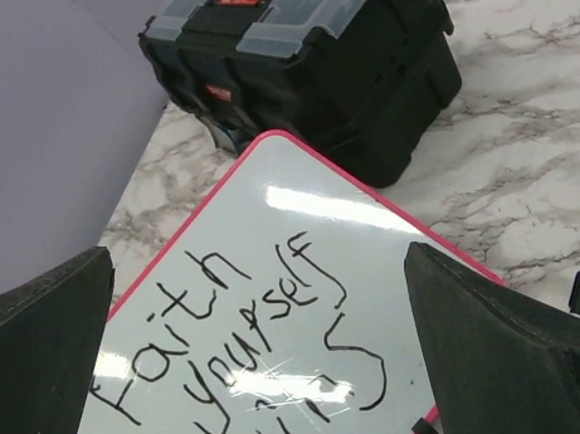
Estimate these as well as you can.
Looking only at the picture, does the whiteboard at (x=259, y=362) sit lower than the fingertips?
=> Yes.
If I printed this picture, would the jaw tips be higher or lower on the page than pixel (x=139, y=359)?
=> Higher.
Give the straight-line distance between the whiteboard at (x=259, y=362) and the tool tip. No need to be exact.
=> 31 cm.
